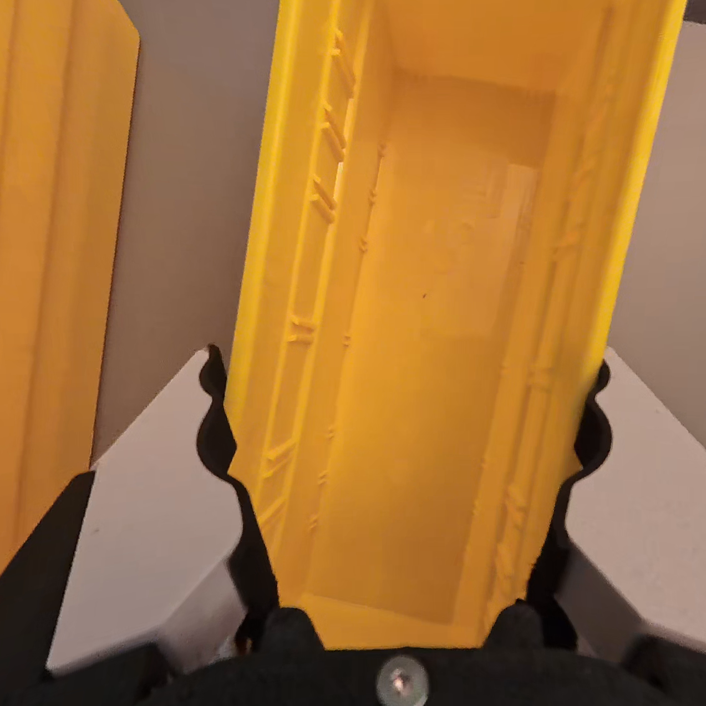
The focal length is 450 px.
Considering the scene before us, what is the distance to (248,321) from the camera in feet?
0.413

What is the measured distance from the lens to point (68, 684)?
0.057 m

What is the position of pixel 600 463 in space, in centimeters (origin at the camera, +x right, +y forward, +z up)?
(4.8, 7.9, -2.1)

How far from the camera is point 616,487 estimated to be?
7.3cm

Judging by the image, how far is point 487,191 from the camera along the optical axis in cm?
20.1

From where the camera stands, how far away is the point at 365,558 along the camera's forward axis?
213mm

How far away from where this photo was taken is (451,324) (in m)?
0.205

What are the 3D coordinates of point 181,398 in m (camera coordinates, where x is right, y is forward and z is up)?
(-0.038, 0.109, -0.011)

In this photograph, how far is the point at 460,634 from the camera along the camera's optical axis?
0.636 ft

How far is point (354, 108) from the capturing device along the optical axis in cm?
16.9

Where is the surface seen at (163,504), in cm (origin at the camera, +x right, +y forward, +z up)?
(-3.1, 8.1, -2.6)

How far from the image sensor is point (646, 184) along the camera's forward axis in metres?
0.212
